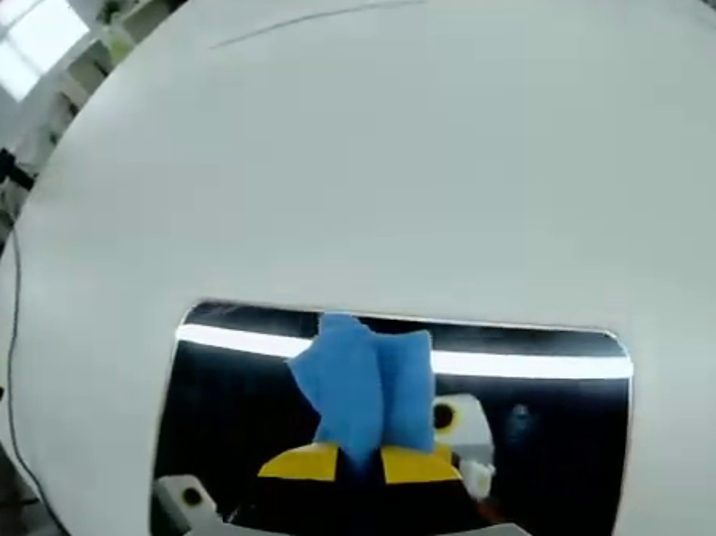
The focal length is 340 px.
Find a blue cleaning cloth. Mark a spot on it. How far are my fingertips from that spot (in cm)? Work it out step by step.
Where the fingertips would meet: pixel (370, 430), depth ≈ 12.8 cm
Blue cleaning cloth: pixel (365, 380), depth ≈ 10.8 cm
Forward = object depth - fingertip depth = 10.8 - 12.8 = -2.0 cm
Right of the fingertips ≈ -0.4 cm
Down from the fingertips ≈ -2.7 cm
Distance = √(forward² + right² + down²) = √((-2.0)² + (-0.4)² + (-2.7)²) = 3.4 cm
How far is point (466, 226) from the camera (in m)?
0.156
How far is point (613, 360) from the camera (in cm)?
11.0
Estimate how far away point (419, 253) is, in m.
0.158
